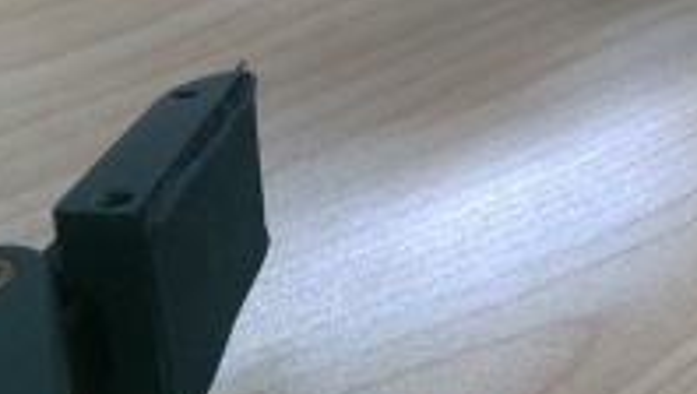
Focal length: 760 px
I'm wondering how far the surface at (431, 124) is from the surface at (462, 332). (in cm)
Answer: 4.7 centimeters
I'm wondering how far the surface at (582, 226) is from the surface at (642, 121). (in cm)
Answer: 3.3 centimeters
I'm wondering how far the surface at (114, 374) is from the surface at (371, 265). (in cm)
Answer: 7.5 centimeters
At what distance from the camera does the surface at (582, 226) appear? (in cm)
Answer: 15.7 centimeters
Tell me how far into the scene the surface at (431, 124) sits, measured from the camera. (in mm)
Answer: 166 millimeters
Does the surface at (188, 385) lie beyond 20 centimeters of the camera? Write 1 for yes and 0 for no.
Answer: 0
